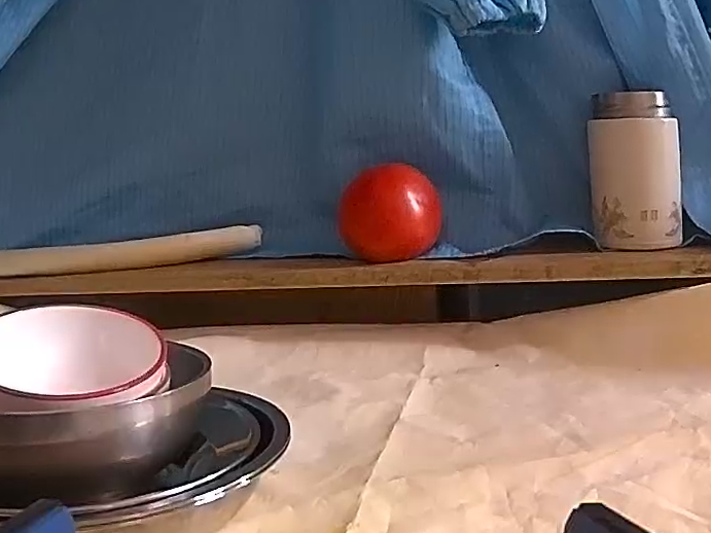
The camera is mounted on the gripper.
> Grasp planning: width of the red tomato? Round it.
Approximately 0.07 metres
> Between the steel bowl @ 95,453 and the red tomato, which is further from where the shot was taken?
The red tomato
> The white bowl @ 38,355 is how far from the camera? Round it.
Approximately 0.30 metres
